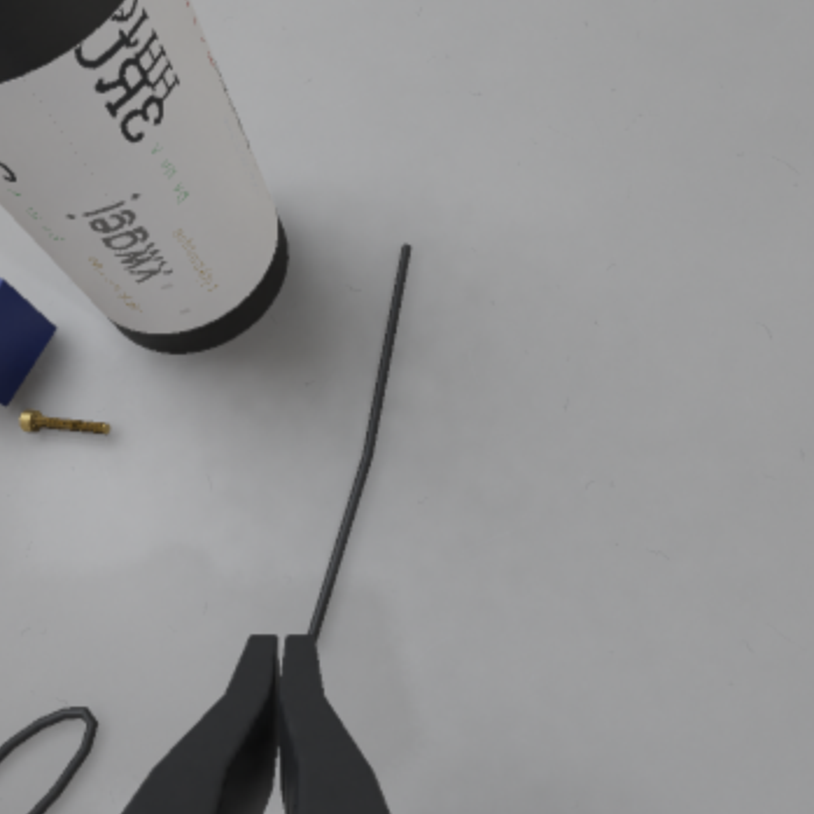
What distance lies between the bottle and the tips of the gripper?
121 mm
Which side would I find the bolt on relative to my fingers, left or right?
Left
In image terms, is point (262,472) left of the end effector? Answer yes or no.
Yes
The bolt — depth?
248 mm
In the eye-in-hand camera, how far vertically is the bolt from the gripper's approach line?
8 mm up
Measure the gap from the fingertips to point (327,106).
224 mm
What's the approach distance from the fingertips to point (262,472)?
106 mm
